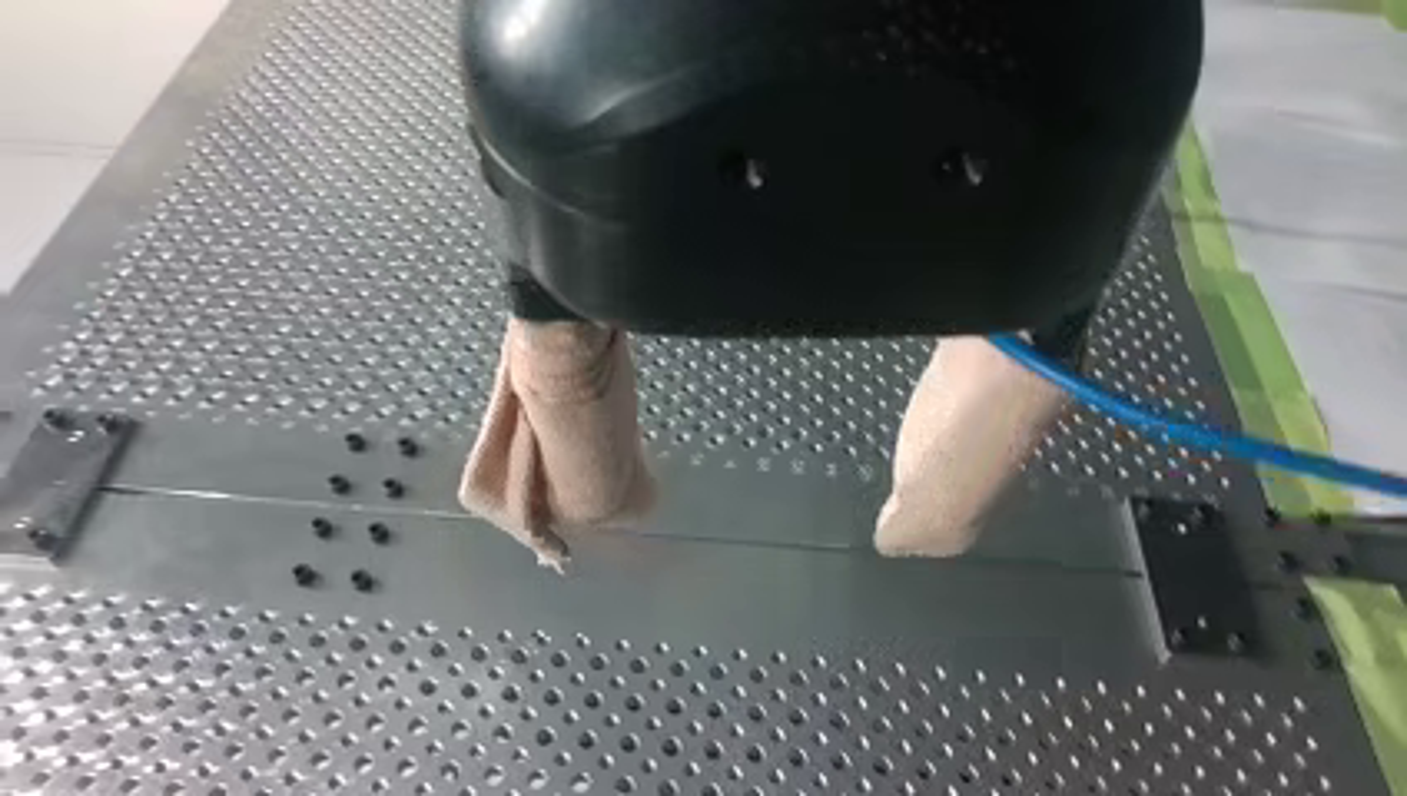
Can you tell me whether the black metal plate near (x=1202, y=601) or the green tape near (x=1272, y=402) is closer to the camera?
It's the black metal plate.
